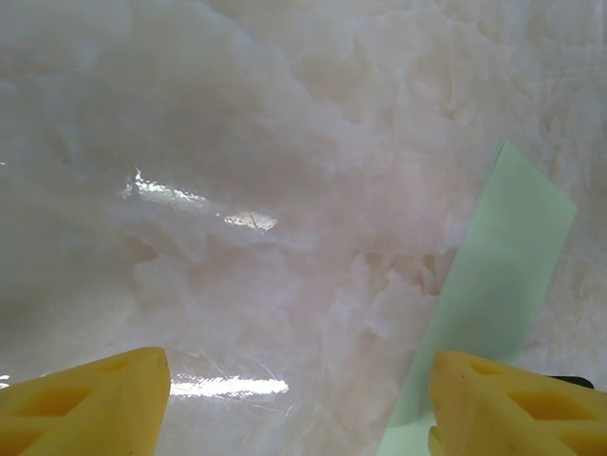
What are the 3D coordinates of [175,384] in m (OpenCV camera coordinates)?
(-0.042, 0.053, 0.129)

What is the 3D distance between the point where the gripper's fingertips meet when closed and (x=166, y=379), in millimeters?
34

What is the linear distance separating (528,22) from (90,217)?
22.2 cm

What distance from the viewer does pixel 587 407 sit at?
0.07m

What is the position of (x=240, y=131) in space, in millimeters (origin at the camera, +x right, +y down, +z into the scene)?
(-19, -33, 124)

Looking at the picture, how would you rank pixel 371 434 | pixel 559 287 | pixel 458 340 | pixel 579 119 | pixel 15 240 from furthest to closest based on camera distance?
pixel 559 287, pixel 579 119, pixel 458 340, pixel 371 434, pixel 15 240

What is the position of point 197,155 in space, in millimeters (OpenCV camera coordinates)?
(-32, -24, 118)

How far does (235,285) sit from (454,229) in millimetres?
117

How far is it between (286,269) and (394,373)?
8.7 centimetres

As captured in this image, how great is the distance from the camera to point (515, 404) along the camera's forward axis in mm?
65

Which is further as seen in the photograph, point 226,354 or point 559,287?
point 559,287

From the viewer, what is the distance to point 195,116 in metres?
0.12

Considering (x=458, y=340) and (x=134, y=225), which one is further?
(x=458, y=340)

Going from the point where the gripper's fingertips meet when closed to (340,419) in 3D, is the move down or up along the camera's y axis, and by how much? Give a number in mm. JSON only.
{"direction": "down", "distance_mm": 52}

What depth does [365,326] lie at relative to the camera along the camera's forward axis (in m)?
0.17

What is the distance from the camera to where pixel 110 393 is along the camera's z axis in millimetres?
69

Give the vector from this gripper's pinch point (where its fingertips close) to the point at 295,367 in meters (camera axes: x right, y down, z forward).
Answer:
(-0.002, 0.021, 0.059)

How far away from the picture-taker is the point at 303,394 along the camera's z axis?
6.20 inches

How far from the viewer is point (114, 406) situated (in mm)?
69

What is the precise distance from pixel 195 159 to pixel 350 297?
0.09 m

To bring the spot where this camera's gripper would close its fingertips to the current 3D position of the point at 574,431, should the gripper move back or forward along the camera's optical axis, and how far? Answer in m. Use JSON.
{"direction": "back", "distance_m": 0.035}

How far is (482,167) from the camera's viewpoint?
0.625 feet

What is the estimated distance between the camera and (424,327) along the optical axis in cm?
18.9

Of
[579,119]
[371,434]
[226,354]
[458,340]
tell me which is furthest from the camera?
[579,119]

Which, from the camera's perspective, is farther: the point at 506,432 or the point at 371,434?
the point at 371,434

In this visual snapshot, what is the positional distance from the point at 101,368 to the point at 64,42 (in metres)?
0.08
